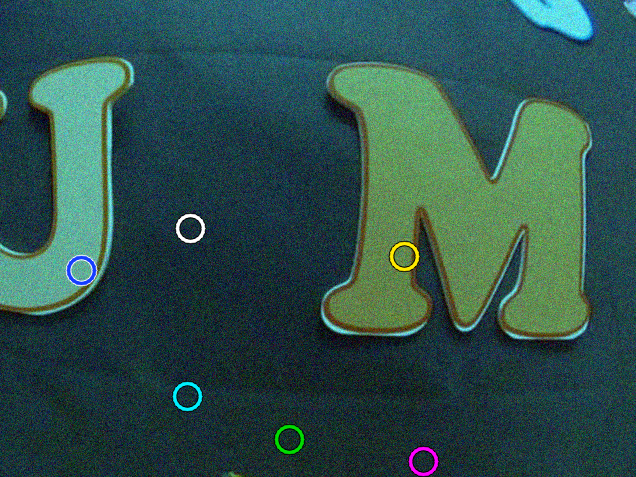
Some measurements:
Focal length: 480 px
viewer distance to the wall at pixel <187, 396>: 45.3 cm
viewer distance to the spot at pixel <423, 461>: 51.3 cm
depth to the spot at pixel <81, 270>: 43.6 cm
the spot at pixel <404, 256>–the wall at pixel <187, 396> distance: 28.2 cm
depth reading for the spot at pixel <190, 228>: 46.4 cm
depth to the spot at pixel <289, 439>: 47.6 cm
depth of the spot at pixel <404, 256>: 49.9 cm
